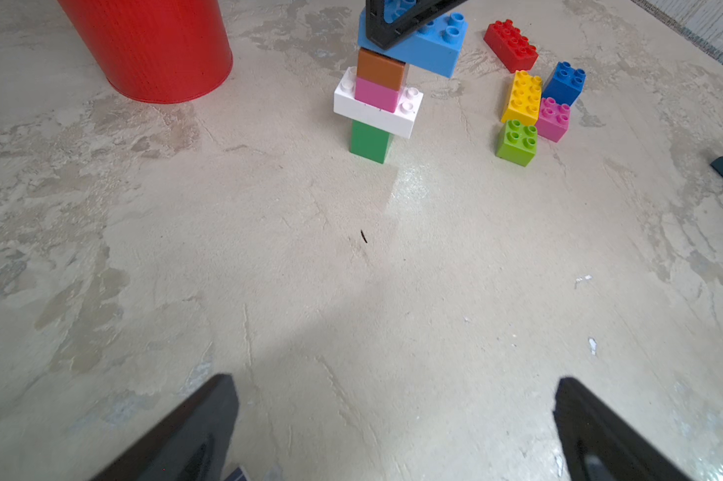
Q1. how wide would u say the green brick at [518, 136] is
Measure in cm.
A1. Approximately 3.6 centimeters.

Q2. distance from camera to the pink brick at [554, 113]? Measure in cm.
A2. Approximately 34.7 centimeters.

